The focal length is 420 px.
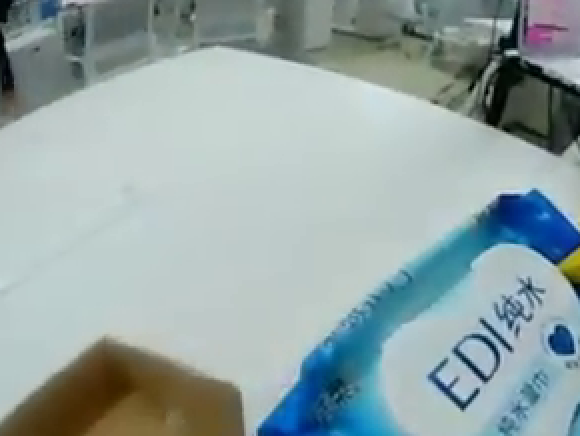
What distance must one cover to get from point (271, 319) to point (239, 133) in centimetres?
33.9

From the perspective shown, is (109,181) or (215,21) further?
(215,21)

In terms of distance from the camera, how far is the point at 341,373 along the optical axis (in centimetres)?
12.2

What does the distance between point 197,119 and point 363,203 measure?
340mm

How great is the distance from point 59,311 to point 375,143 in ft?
1.375

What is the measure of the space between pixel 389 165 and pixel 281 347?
11.30 inches

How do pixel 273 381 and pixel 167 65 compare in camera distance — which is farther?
pixel 167 65

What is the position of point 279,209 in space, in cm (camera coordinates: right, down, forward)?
(-1.1, -0.9, 42.5)

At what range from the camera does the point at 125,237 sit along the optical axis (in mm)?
407

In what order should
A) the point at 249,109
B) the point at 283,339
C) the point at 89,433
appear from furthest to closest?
the point at 249,109
the point at 283,339
the point at 89,433

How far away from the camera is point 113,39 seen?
84.74 inches

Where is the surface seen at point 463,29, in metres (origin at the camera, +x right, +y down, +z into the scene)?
(0.886, -1.127, 2.111)

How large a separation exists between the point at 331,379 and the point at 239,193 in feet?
1.145

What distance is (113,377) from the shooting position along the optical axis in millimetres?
241

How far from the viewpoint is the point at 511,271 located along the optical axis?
0.160 meters

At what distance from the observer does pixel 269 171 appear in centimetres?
48.9

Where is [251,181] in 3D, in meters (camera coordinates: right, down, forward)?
(-0.045, -0.042, 0.474)

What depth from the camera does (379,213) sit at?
413 millimetres

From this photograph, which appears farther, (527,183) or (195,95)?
(195,95)

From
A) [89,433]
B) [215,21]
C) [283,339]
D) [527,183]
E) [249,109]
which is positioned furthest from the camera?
[215,21]

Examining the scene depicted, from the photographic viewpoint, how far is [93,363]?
235mm

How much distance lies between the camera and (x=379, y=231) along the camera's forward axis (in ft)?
1.274

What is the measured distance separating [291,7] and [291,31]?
201 millimetres
